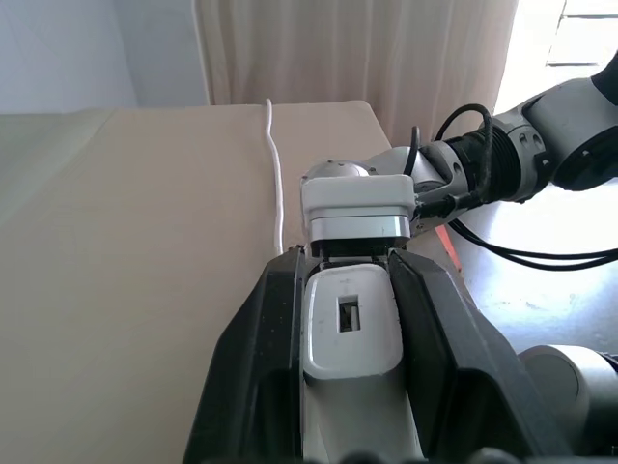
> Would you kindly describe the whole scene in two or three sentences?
A dark gripper reaches in from the bottom of the view, with a white, rounded object between its jaws, over a beige surface that has a white cord lying on it. On the right is a jointed grey and black robot arm with black cables, above a shiny grey floor. A pale wall and a light-coloured curtain are in the background, with bright light coming in at the upper right.
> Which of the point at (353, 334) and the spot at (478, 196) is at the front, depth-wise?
That's the point at (353, 334).
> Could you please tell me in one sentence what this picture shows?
The picture shows a dark gripper around a white object with rounded corners, above a beige tabletop, with a grey and black robot arm to the right.
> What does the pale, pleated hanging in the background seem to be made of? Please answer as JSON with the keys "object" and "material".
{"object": "pleated hanging", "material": "fabric"}
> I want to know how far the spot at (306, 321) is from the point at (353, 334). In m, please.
Just about 0.010 m.
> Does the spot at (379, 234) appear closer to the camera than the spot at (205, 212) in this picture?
Yes
